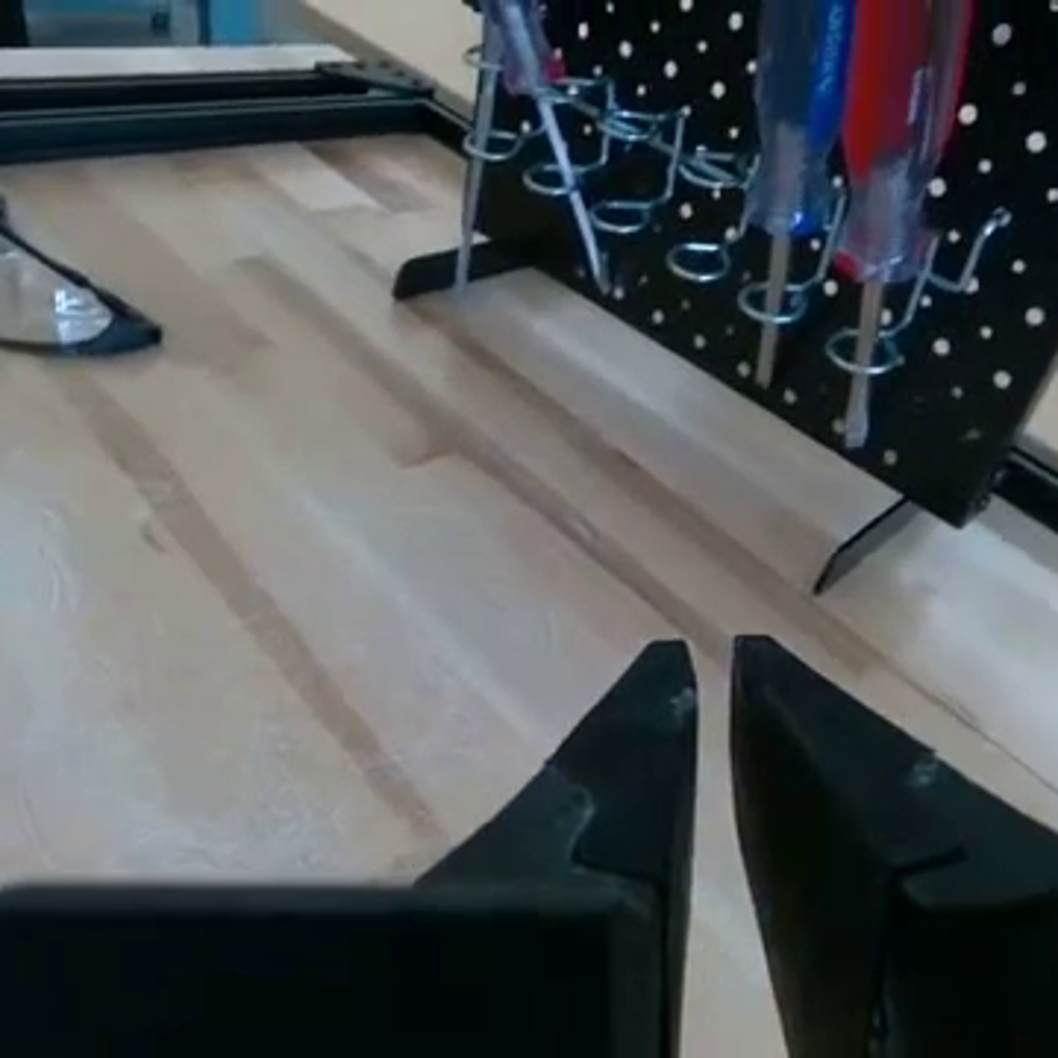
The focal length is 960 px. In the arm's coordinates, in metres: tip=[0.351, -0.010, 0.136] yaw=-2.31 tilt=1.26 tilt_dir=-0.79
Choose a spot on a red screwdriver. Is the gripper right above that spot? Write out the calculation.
Red screwdriver: pixel (883, 236)
Going straight down, the gripper lands: below the picture
Error right in the picture ≈ 0.073 m
Error up in the picture ≈ 0.207 m
Picture right, in the arm's axes = (cos(yaw), sin(yaw)) = (cos(-2.31), sin(-2.31)) = (-0.674, -0.739)
Picture up, in the arm's axes = (-sin(yaw), cos(yaw)) = (0.739, -0.674)
Move = error right · picture right + error up · picture up = 0.073 · (-0.674, -0.739) + 0.207 · (0.739, -0.674) = (0.104, -0.193) m
Goal = tip + move = (0.351, -0.010) + (0.104, -0.193) = (0.455, -0.203) m
Length of the move = √(0.104² + (-0.193)²) = 0.219 m
Lined up (within 0.02 m)? 0.219 ≥ 0.02, so no
